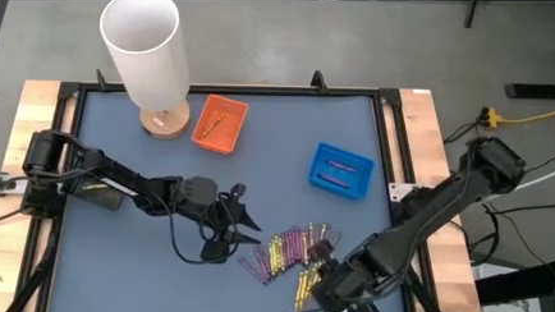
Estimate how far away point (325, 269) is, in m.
0.849
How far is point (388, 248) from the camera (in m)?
0.680
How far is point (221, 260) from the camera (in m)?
0.845
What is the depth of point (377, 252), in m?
0.684
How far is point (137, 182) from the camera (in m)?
0.805
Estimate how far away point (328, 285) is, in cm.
71.0
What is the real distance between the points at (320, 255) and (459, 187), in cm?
30.8
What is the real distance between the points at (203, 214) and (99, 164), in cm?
25.7
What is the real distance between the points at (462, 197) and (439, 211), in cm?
4.1
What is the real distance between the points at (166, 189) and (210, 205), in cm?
9.9
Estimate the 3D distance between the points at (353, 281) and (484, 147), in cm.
31.5
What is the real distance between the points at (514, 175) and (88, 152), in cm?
72.5
